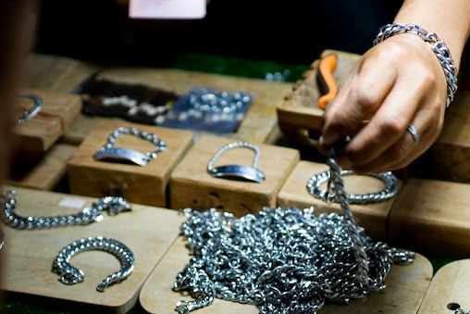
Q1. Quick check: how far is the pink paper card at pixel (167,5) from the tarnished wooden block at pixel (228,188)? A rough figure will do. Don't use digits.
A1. thirty centimetres

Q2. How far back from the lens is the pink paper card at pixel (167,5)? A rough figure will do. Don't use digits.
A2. one hundred twenty-five centimetres

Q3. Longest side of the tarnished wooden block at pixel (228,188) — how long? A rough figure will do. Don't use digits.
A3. eleven centimetres

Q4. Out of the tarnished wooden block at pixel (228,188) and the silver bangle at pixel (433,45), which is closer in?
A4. the silver bangle

